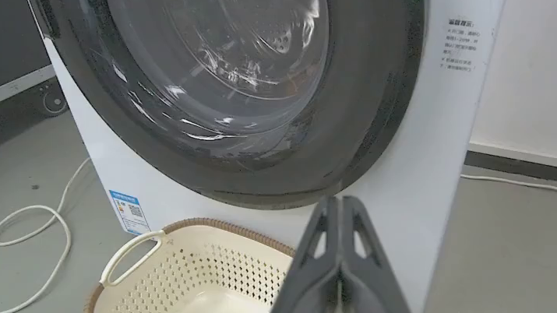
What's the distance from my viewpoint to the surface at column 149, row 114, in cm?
approximately 55.7 centimeters

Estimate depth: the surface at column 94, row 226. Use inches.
approximately 35.4 inches

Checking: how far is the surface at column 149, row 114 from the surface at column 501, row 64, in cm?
approximately 73.1 centimeters

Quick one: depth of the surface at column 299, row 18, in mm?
approximately 446 millimeters

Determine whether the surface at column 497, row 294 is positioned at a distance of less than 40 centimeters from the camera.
no

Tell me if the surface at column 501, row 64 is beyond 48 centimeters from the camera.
yes

